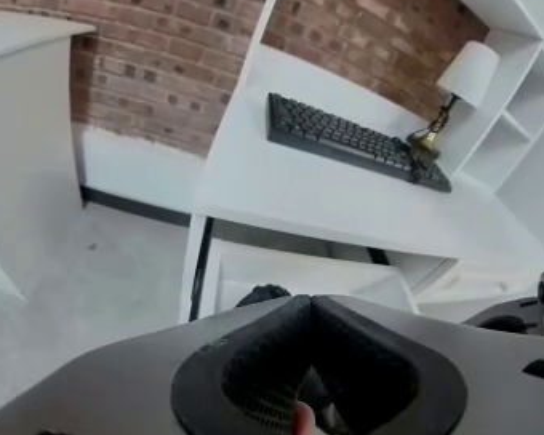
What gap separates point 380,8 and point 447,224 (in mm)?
687

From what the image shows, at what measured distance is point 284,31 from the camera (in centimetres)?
60.2

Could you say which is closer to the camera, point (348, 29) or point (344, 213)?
point (344, 213)

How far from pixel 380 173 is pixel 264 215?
27.3 centimetres

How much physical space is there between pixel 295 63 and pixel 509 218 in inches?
34.18

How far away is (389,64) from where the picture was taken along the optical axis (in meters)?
0.664

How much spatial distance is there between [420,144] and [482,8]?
499 millimetres

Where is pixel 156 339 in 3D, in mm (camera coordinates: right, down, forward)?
(-41, 43, 80)

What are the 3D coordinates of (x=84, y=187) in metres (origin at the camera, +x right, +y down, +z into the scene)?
(-0.834, -0.102, 0.951)

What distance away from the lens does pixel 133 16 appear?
0.550m

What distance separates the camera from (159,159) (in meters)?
0.894

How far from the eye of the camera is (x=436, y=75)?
680 mm

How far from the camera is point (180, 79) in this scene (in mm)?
706

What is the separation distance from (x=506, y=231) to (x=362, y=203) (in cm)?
55.9

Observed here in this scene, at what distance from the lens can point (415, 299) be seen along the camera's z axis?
1.379 feet

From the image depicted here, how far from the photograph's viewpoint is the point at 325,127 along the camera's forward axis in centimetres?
38.7

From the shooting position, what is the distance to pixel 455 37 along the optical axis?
0.566 metres

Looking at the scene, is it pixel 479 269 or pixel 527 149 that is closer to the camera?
pixel 479 269

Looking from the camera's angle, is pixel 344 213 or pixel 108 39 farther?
pixel 108 39

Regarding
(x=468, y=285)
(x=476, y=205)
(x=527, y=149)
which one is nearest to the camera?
(x=468, y=285)

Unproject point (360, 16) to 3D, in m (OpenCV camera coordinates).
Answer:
(0.262, -0.616, 0.557)

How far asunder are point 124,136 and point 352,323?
40.45 inches

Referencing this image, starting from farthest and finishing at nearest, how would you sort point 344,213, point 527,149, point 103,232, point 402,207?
1. point 103,232
2. point 527,149
3. point 402,207
4. point 344,213
